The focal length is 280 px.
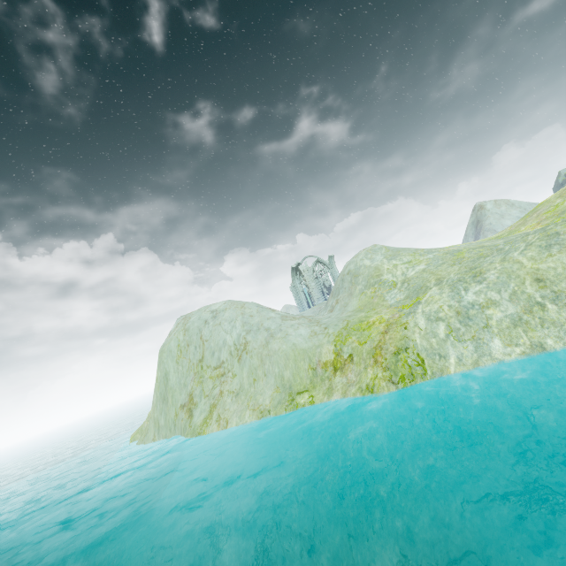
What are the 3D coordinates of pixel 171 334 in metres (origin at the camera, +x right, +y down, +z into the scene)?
(-9.64, 4.46, 24.39)

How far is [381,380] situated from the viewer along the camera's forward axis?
11.9 metres

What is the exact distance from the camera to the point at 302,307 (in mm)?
52344

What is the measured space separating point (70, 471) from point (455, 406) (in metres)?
44.2

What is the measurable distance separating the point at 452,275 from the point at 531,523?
1015cm

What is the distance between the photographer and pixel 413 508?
8.45 m

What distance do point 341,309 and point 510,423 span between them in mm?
12110

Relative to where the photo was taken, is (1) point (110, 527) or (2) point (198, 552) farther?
(1) point (110, 527)

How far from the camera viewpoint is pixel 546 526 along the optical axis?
6.36 meters

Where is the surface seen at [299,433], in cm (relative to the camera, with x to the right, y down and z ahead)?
(75, 689, 1294)

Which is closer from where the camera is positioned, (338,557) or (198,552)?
(338,557)

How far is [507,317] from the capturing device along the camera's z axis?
1084 centimetres

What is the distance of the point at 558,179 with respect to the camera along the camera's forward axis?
53531 millimetres

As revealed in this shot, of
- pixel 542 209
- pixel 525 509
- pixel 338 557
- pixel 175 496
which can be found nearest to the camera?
pixel 525 509

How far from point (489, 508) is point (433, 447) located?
2181 millimetres

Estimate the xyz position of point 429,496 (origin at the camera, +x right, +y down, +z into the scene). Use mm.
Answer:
(4340, 6332, 8391)

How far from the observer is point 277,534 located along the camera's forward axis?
9.96m

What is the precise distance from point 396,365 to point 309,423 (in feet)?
15.7

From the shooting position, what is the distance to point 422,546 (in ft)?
25.7

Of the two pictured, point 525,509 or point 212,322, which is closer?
point 525,509

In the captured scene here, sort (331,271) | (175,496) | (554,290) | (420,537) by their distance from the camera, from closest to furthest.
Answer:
1. (420,537)
2. (554,290)
3. (175,496)
4. (331,271)

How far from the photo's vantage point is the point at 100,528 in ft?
50.3

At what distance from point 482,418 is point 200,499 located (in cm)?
1205
